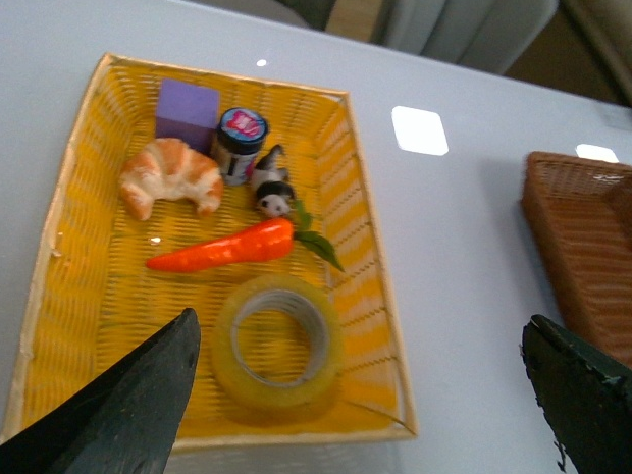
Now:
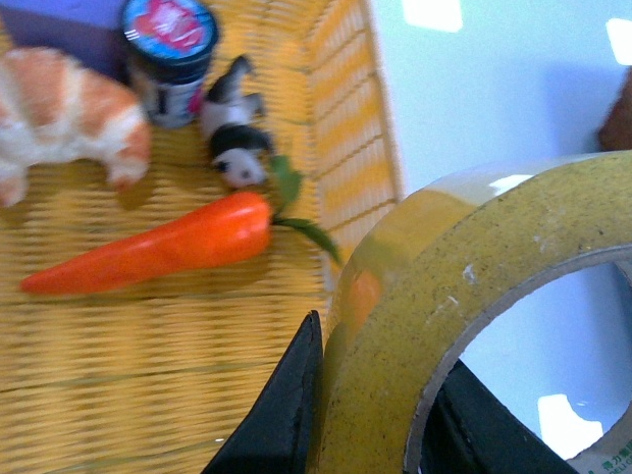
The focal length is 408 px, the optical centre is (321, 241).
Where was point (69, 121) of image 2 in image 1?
[182, 174]
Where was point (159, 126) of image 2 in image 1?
[226, 184]
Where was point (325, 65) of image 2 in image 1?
[326, 153]
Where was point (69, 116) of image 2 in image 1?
[183, 171]
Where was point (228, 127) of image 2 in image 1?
[269, 182]
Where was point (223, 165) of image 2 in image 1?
[265, 203]
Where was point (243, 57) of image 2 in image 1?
[278, 145]
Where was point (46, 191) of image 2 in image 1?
[159, 216]
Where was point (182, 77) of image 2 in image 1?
[247, 151]
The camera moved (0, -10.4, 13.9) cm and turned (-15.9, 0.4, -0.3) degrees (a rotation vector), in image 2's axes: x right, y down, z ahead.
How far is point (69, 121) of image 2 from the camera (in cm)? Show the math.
Match in image 1: (182, 174)
Lens distortion: small
Without the rotation = (182, 174) rotated by (15.9, -0.4, 0.3) degrees = (167, 48)
Disparity in x = 167 − 69 = 98 px
Pixels from centre = 167 − 321 = -154 px
Depth = (focal length × move right − pixels from centre × move ahead) ÷ disparity = (408 × 0 − (-154) × 13.9) ÷ 98 = (0 − (-2140.6)) ÷ 98 = 2140.6 ÷ 98 = 21.8 cm
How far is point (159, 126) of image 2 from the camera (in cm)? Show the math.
Match in image 1: (226, 184)
Lens distortion: small
Without the rotation = (226, 184) rotated by (15.9, -0.4, 0.3) degrees = (216, 60)
Disparity in y = 60 − 126 = -66 px
Pixels from centre = 60 − 241 = -181 px
Depth = (focal length × move down − pixels from centre × move ahead) ÷ disparity = (408 × (-10.4) − (-181) × 13.9) ÷ (-66) = (-4243.2 − (-2515.9)) ÷ (-66) = -1727.3 ÷ (-66) = 26.2 cm
